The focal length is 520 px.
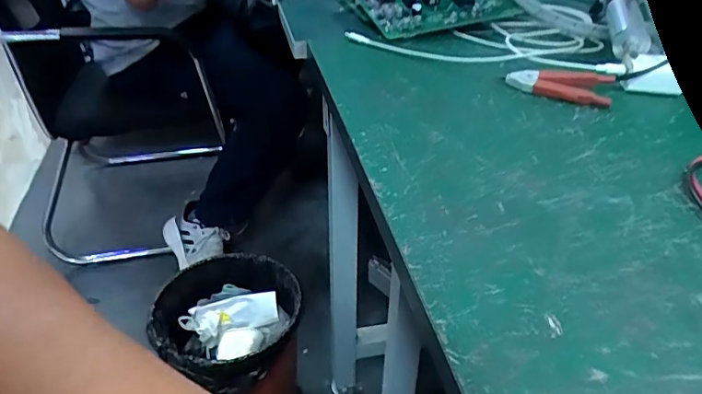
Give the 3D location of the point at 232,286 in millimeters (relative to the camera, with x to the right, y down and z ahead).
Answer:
(-230, 175, 1016)

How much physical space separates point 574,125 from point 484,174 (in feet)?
0.395

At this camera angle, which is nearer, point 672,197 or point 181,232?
point 672,197

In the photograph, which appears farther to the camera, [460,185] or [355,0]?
[355,0]

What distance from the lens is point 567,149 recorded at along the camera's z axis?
1.258 ft

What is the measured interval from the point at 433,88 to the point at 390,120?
83mm

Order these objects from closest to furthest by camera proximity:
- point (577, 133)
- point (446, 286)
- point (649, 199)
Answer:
1. point (446, 286)
2. point (649, 199)
3. point (577, 133)

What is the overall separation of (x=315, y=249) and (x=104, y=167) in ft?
3.409

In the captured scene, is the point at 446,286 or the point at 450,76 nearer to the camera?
the point at 446,286

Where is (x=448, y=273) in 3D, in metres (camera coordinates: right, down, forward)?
(0.050, 0.040, 0.270)

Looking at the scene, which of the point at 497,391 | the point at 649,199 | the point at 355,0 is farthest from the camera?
the point at 355,0

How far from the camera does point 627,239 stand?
0.294 m

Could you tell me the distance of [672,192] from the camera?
33.4cm

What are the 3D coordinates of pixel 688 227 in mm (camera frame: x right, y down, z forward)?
(196, 18, 303)

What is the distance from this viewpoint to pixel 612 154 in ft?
1.239

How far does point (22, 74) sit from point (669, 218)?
138.8 cm

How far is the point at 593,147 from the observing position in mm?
388

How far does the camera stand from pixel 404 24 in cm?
60.3

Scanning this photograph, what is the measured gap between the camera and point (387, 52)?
0.573 meters

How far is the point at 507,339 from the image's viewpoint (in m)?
0.233

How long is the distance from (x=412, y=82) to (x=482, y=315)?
28.1 cm

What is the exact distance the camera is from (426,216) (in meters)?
0.310

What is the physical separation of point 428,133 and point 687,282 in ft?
0.639
